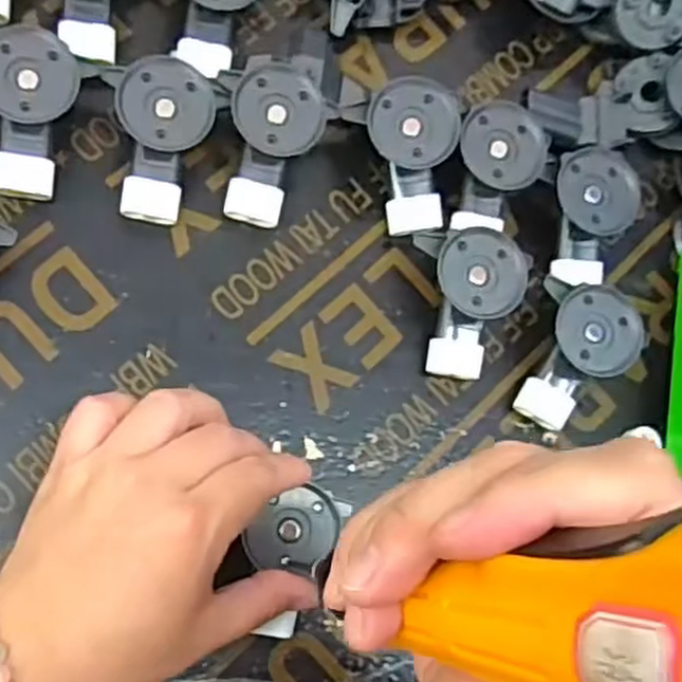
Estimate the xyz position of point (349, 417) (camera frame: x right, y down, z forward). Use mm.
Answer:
(3, 37, 373)

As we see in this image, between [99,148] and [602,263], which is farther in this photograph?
[602,263]

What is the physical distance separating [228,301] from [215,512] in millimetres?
132

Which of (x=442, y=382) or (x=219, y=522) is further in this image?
(x=442, y=382)

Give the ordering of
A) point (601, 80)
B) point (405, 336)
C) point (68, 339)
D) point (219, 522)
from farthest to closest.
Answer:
1. point (601, 80)
2. point (405, 336)
3. point (68, 339)
4. point (219, 522)

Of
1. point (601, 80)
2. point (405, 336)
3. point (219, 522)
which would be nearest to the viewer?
point (219, 522)

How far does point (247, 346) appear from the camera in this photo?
367 mm

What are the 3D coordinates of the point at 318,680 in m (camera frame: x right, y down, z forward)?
(-0.009, 0.151, 0.331)

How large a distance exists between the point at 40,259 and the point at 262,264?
0.340ft

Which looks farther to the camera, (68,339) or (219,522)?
(68,339)

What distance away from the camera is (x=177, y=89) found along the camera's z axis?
0.36m

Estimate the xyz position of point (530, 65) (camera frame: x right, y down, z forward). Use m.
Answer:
(0.096, -0.142, 0.462)

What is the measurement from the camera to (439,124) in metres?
0.40

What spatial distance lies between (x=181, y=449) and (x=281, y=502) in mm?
59

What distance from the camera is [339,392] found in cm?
37.4

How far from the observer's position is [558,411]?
395mm

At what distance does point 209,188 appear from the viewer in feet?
1.26

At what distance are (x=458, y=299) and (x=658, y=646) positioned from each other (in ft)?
0.84

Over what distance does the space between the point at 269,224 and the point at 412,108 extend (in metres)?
0.09

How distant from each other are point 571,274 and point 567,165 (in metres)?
0.05

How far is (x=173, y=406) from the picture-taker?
0.29 metres

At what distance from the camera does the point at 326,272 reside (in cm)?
39.0

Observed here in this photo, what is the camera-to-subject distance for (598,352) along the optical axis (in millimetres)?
393
